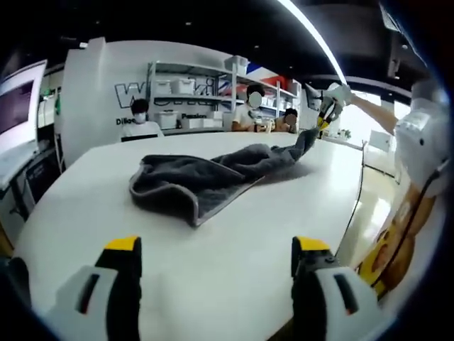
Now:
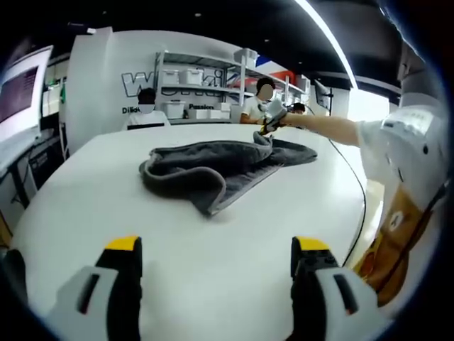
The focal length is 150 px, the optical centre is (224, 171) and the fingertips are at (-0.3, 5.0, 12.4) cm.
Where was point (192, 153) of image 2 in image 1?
[178, 166]
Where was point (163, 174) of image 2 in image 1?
[148, 189]
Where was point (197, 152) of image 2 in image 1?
[182, 166]
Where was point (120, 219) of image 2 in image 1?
[112, 231]
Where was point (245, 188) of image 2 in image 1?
[231, 197]
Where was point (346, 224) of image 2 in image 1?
[336, 224]
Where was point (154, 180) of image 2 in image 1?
[137, 196]
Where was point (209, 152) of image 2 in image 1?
[193, 166]
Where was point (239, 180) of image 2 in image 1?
[225, 190]
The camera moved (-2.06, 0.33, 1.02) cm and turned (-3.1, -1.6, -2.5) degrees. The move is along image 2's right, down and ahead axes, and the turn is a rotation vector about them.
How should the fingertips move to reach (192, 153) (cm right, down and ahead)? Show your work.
Match in image 1: (178, 166)
Lens distortion: small
Corrected for the turn = (178, 166) rotated by (3.1, 1.6, 2.5) degrees = (183, 156)
Parallax in x = 183 - 192 = -9 px, too small to triangulate
Depth ≈ 32.6 cm
Right of the camera ≈ -7.1 cm
Down from the camera ≈ -4.1 cm
Offset = (right, down, depth) - fingertips = (-7.1, -4.1, 32.6) - (-0.3, 5.0, 12.4) = (-6.8, -9.1, 20.2) cm
Between the fingers? no
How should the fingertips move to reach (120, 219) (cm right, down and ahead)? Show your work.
Match in image 1: (112, 231)
Lens distortion: too large to triangulate
Depth ≈ 16.7 cm
Right of the camera ≈ -14.7 cm
Down from the camera ≈ 6.8 cm
Offset = (right, down, depth) - fingertips = (-14.7, 6.8, 16.7) - (-0.3, 5.0, 12.4) = (-14.4, 1.8, 4.3) cm
Between the fingers? no
